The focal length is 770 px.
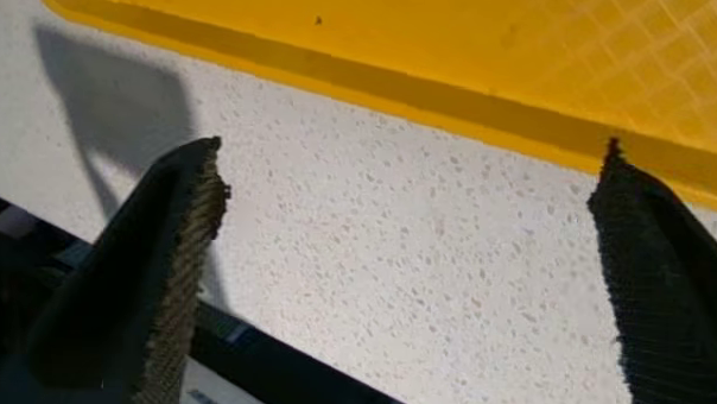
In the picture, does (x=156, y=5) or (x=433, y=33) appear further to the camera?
(x=156, y=5)

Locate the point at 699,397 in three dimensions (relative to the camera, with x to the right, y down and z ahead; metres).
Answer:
(0.038, 0.022, 0.086)

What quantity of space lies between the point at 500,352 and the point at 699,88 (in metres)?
0.150

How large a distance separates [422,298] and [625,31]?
0.158m

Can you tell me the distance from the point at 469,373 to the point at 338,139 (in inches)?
4.76

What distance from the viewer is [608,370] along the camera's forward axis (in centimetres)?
29.6

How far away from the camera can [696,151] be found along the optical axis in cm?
22.7

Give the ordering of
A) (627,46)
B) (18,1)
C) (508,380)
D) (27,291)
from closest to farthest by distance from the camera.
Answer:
(627,46)
(508,380)
(18,1)
(27,291)

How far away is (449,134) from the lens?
0.944ft

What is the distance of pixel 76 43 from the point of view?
1.361 ft

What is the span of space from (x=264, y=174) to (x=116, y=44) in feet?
0.344

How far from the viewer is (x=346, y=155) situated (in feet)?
1.074

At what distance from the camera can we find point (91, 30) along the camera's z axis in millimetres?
398

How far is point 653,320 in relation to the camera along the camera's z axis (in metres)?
0.100

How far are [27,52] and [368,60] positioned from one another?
0.264 metres

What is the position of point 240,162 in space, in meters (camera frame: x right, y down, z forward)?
(-0.059, -0.020, 0.377)

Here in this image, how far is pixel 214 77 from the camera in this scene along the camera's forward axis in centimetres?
35.4

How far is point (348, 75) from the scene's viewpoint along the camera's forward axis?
0.290 m

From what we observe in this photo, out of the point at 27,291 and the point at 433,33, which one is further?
the point at 27,291

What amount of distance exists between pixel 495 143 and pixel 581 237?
1.91 inches

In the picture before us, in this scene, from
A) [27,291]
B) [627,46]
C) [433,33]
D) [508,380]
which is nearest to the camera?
[627,46]

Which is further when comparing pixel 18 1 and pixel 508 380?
pixel 18 1

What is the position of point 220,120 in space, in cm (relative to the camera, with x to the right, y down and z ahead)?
(-6.7, -3.9, 36.9)
